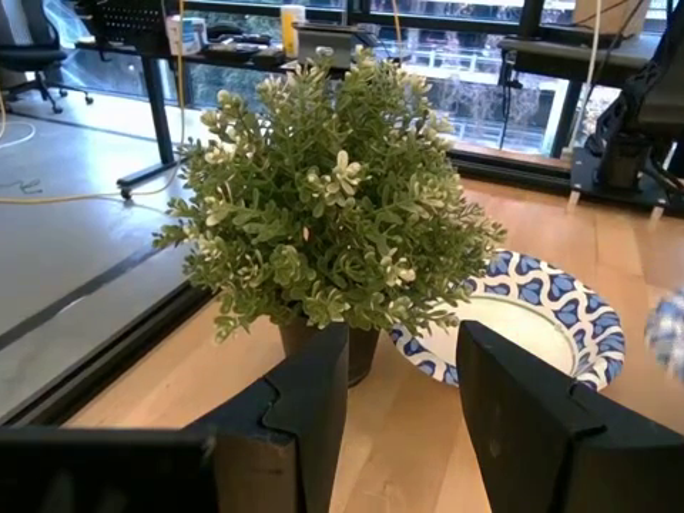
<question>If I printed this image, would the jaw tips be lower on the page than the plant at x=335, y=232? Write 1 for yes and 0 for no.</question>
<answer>1</answer>
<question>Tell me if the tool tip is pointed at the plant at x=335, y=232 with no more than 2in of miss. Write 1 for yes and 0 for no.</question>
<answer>1</answer>
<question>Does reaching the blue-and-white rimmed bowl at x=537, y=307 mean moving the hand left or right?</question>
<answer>right</answer>
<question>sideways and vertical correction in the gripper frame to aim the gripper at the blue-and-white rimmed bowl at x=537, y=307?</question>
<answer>right 6.0in, down 5.2in</answer>
